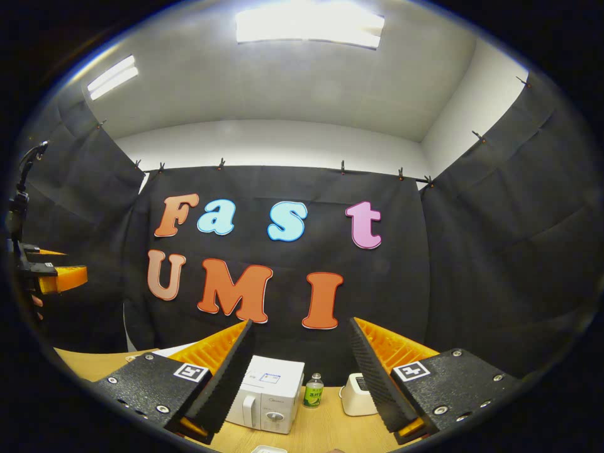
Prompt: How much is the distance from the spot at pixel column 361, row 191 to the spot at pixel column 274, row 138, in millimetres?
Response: Roughly 1273 millimetres.

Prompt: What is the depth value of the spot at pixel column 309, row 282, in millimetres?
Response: Roughly 829 millimetres.

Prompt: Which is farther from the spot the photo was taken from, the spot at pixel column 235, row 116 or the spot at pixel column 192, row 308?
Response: The spot at pixel column 235, row 116.

